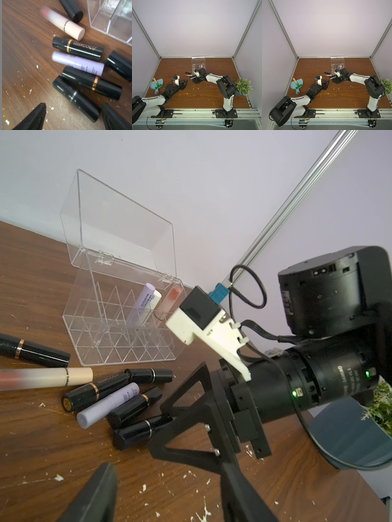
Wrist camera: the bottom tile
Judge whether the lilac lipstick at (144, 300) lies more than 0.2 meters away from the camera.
yep

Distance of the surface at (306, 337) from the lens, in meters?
0.209 meters

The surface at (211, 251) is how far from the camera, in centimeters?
76.1 centimeters

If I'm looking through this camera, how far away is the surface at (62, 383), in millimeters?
213 millimeters

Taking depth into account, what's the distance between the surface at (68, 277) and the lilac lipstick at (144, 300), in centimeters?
14.7 centimeters

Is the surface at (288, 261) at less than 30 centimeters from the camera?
nope

